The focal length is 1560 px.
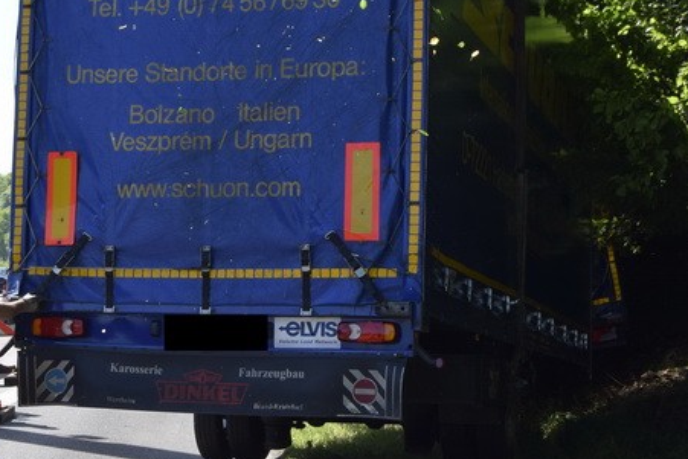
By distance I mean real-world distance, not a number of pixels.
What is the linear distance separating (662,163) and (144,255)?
432 cm

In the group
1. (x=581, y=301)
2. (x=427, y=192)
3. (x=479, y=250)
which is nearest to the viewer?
(x=427, y=192)

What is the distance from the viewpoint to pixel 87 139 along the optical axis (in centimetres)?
854

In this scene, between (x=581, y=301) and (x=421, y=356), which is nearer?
(x=421, y=356)

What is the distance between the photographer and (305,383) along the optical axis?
8.25 m

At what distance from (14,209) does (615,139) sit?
5324 millimetres

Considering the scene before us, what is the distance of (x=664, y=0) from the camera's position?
1090 centimetres

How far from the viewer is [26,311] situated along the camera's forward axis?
853cm

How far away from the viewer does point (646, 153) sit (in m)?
11.4

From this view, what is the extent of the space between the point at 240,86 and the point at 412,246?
1.29 metres

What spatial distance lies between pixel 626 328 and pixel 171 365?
847cm

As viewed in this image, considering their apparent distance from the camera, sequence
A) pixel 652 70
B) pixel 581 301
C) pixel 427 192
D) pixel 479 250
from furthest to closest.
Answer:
1. pixel 581 301
2. pixel 652 70
3. pixel 479 250
4. pixel 427 192

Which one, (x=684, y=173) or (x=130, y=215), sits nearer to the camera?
(x=130, y=215)

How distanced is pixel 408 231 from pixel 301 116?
2.78 feet

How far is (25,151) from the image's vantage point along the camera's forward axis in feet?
28.1

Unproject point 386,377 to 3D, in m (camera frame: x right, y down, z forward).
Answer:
(0.22, 0.76, 8.13)

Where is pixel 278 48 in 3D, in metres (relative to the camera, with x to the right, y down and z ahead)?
(-0.35, -0.96, 8.26)

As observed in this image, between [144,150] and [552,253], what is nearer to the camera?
[144,150]

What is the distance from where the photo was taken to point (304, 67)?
822cm

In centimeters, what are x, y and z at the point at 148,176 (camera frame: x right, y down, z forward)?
(-106, -29, 844)

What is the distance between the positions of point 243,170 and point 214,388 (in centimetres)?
119

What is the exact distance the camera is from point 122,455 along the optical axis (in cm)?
1165

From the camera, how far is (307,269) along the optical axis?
8.19 m
